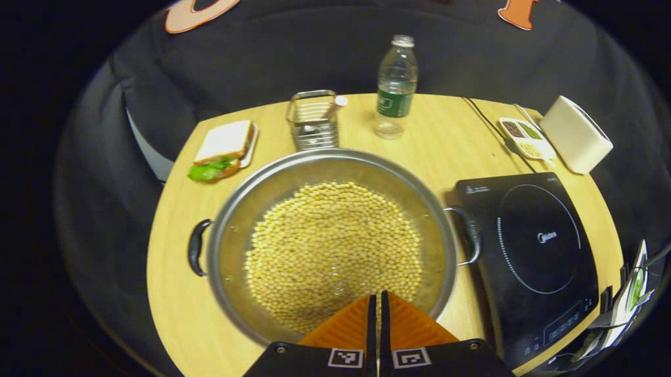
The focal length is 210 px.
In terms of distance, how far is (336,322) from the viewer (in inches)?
3.61

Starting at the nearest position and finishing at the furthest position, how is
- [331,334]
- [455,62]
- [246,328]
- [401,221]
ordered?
1. [331,334]
2. [246,328]
3. [401,221]
4. [455,62]

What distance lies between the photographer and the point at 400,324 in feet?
0.27

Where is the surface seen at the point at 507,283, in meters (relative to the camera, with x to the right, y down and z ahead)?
(0.181, 0.116, 0.146)

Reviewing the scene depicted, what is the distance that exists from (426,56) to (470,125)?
0.828 ft

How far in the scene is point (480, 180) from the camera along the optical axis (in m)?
0.23

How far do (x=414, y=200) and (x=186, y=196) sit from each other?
40.3cm

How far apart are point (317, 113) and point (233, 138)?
16.7 cm

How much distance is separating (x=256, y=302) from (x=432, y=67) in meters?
0.68

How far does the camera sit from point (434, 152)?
0.34m

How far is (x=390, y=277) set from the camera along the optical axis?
22.2cm

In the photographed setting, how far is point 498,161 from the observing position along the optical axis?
30.5cm

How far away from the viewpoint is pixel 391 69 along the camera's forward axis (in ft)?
0.83

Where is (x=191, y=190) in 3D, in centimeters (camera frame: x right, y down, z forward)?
(-28.8, 0.1, 34.6)

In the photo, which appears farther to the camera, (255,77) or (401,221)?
(255,77)

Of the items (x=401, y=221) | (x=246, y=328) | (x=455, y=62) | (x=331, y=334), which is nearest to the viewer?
(x=331, y=334)

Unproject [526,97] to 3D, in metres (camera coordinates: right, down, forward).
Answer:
(0.655, -0.393, 0.442)

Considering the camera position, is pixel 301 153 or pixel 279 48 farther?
pixel 279 48

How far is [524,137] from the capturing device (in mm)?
305

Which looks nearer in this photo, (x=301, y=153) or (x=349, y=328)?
(x=349, y=328)

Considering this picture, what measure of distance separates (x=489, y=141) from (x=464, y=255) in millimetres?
292

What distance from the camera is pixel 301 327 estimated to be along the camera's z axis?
188 millimetres

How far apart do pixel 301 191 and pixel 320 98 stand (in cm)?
19.1
